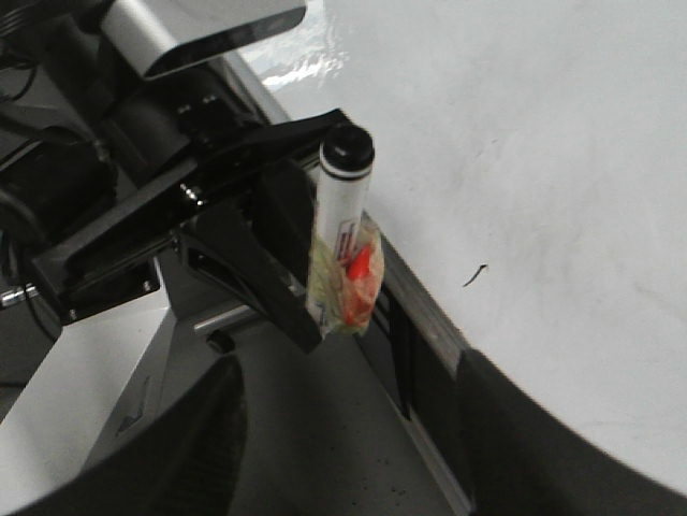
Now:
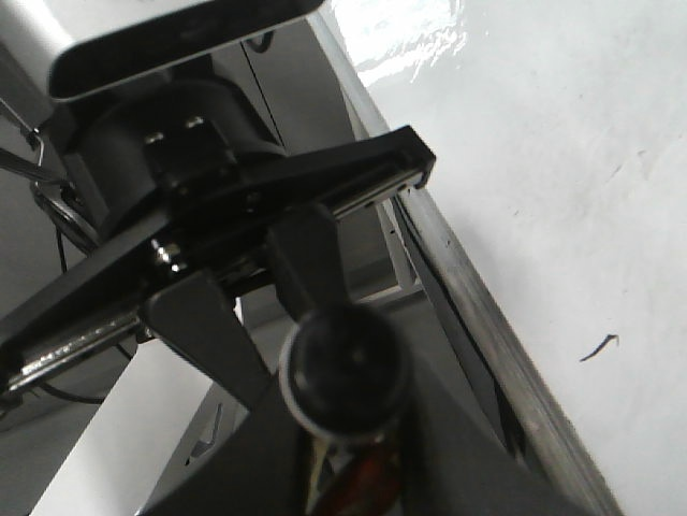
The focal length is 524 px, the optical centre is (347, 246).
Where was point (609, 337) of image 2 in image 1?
[481, 266]
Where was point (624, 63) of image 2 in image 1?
[480, 80]
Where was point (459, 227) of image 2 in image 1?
[367, 204]
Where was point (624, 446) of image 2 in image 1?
[494, 336]
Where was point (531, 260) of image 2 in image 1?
[425, 222]
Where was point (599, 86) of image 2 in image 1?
[464, 96]
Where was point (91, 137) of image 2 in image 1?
moved
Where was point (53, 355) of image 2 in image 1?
moved
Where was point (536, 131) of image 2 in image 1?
[422, 128]
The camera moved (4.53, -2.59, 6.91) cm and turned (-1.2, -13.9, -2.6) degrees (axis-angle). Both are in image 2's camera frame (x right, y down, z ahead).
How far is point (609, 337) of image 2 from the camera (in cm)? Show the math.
Match in image 1: (481, 266)
Lens distortion: small
With the camera's turn undone = (481, 266) rotated by (1.2, 13.9, 2.6) degrees = (627, 266)
Parallax in y = 266 - 337 = -71 px
Pixels from centre = 266 - 246 = 20 px
Depth = (focal length * move down - pixels from centre * move ahead) / parallax = (524 * (-2.59) - 20 * 6.91) / (-71) = (-1357.16 - 138.2) / (-71) = -1495.36 / (-71) = 21.1 cm
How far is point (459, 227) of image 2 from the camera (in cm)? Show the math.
Match in image 1: (367, 204)
Lens distortion: small
With the camera's turn undone = (367, 204) rotated by (1.2, 13.9, 2.6) degrees = (501, 195)
Parallax in x = 501 - 459 = 42 px
Pixels from centre = 501 - 347 = 154 px
Depth = (focal length * move right - pixels from centre * move ahead) / parallax = (524 * 4.53 - 154 * 6.91) / 42 = (2373.72 - 1064.14) / 42 = 1309.58 / 42 = 31.2 cm
